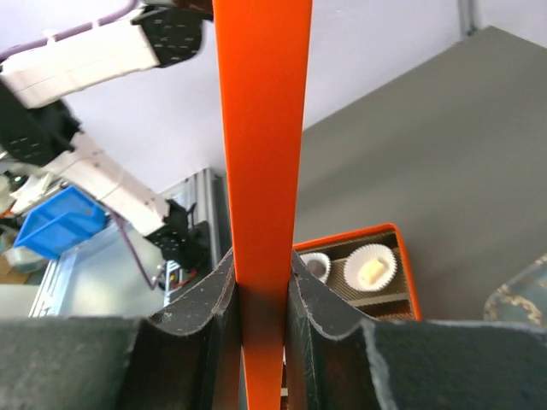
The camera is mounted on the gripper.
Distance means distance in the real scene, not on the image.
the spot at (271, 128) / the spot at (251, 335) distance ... 3.0 inches
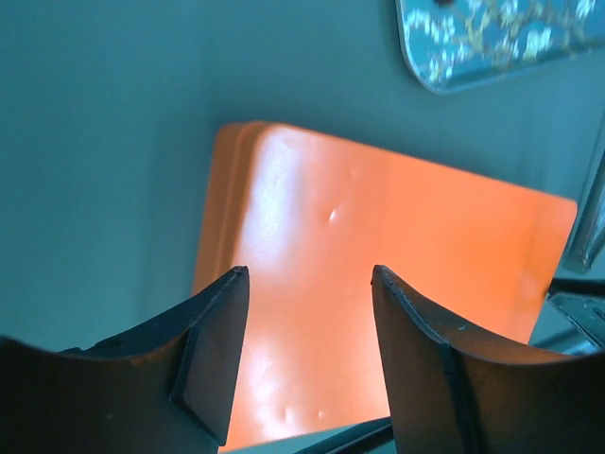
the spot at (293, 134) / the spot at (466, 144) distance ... 9.1 inches
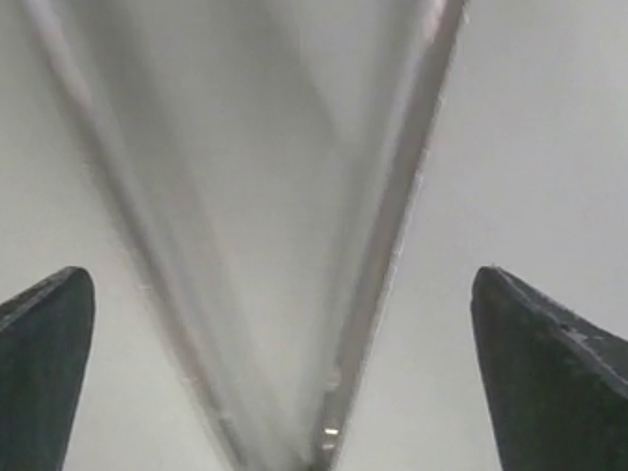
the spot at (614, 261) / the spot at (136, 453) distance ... 6.7 inches
